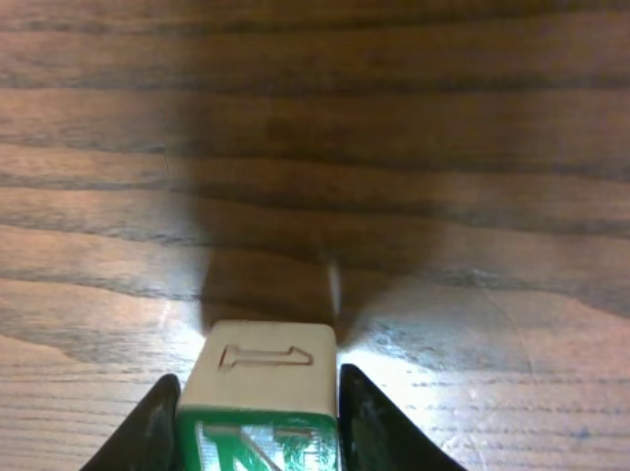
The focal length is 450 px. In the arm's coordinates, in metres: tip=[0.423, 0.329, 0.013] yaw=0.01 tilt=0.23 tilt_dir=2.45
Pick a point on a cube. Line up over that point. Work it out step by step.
Cube: at (258, 435)
Where the gripper would land: (247, 409)
Error right in the picture ~ 0.005 m
Error up in the picture ~ 0.005 m (measured parallel to the ground, though from here the point appears below the landing spot)
Picture right, in the arm's axes = (cos(yaw), sin(yaw)) = (cos(0.01), sin(0.01)) = (1.000, 0.010)
Picture up, in the arm's axes = (-sin(yaw), cos(yaw)) = (-0.010, 1.000)
Move = error right * picture right + error up * picture up = 0.005 * (1.000, 0.010) + 0.005 * (-0.010, 1.000) = (0.005, 0.005) m
Target = tip + move = (0.423, 0.329) + (0.005, 0.005) = (0.428, 0.334) m
Distance to move = sqrt(0.005**2 + 0.005**2) = 0.007 m
Lined up to begin with (within 0.02 m)? 0.007 < 0.02, so yes
